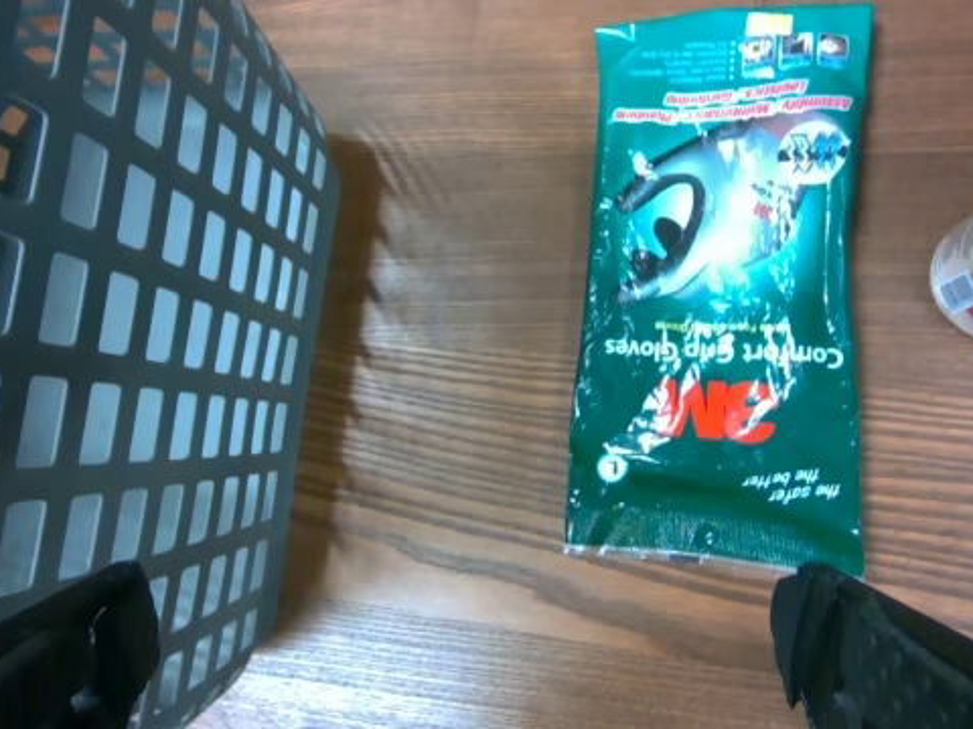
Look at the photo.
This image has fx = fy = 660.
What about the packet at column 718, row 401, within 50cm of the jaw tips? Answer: yep
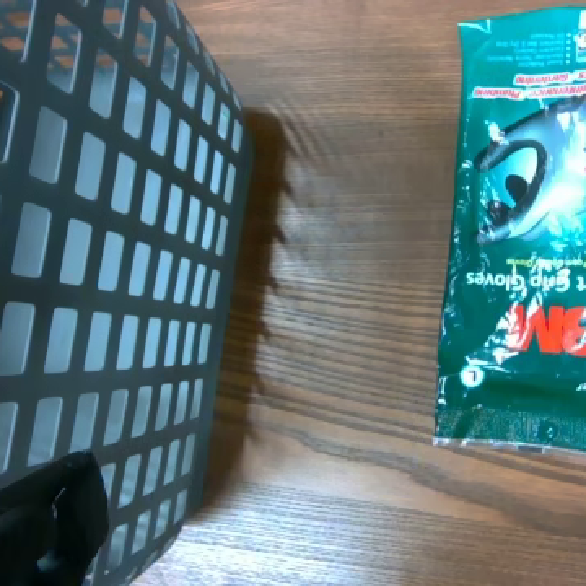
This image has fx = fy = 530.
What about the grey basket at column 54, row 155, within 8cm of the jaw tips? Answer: nope
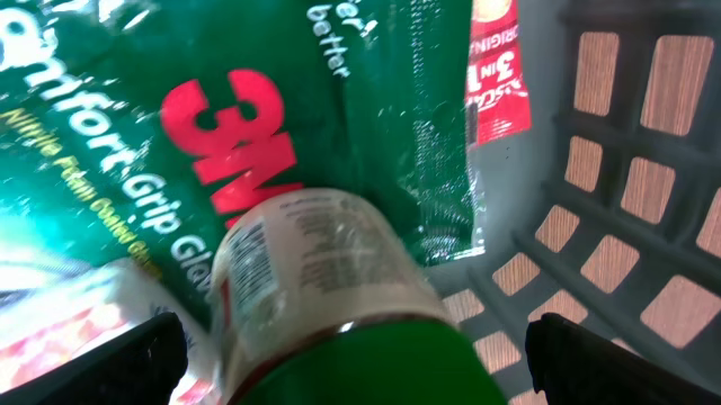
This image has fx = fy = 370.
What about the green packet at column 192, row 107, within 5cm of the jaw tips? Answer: nope
